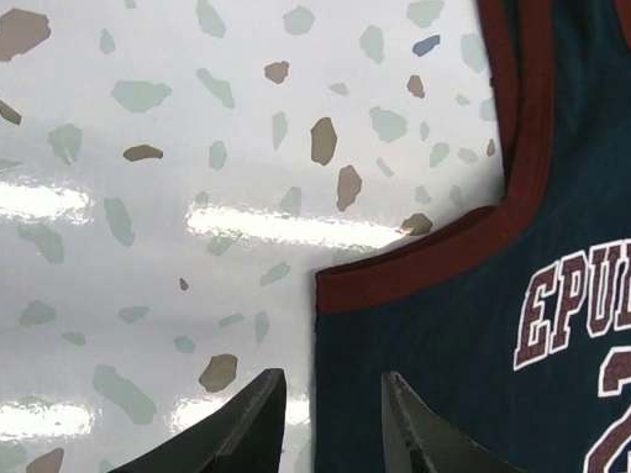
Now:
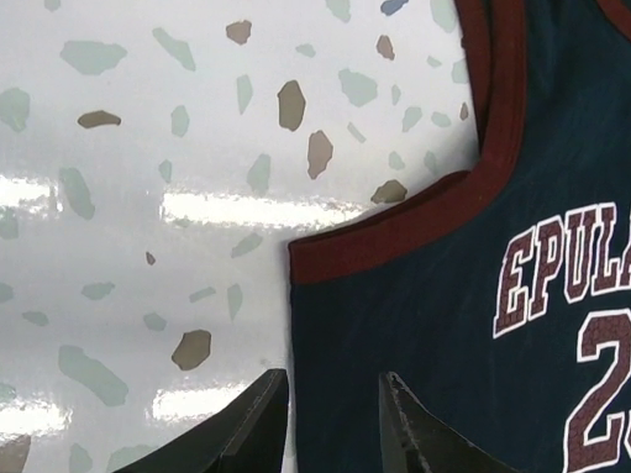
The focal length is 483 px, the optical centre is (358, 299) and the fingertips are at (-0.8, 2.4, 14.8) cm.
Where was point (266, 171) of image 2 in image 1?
[296, 203]
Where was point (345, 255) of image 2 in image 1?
[370, 285]
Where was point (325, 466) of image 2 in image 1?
out of view
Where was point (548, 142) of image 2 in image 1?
[574, 179]
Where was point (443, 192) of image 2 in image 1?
[468, 226]
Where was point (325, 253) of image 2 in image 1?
[350, 284]
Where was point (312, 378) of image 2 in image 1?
[333, 407]
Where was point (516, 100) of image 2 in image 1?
[543, 138]
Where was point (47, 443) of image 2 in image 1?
[78, 458]
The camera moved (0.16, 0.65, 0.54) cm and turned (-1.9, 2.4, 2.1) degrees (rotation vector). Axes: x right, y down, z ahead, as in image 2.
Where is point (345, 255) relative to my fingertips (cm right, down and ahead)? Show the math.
Match in image 1: (370, 285)
Lens distortion: small, but the parallax is too slight for a reliable depth
Depth ≈ 21.8 cm
Right of the camera = (x - centre x) · depth / focal length = (345 - 358) · 21.8 / 483 = -0.6 cm
Down from the camera = (y - centre y) · depth / focal length = (255 - 299) · 21.8 / 483 = -2.0 cm
Offset = (right, down, depth) - fingertips = (-0.6, -2.0, 21.8) - (-0.8, 2.4, 14.8) = (0.2, -4.4, 7.0) cm
Between the fingers? no
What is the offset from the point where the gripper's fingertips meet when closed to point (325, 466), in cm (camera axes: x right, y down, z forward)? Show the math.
Match in image 1: out of view, so can't triangulate
Depth ≈ 24.1 cm
Right of the camera = (x - centre x) · depth / focal length = (325 - 358) · 24.1 / 483 = -1.6 cm
Down from the camera = (y - centre y) · depth / focal length = (466 - 299) · 24.1 / 483 = 8.3 cm
Offset = (right, down, depth) - fingertips = (-1.6, 8.3, 24.1) - (-0.8, 2.4, 14.8) = (-0.8, 5.9, 9.3) cm
Between the fingers? no
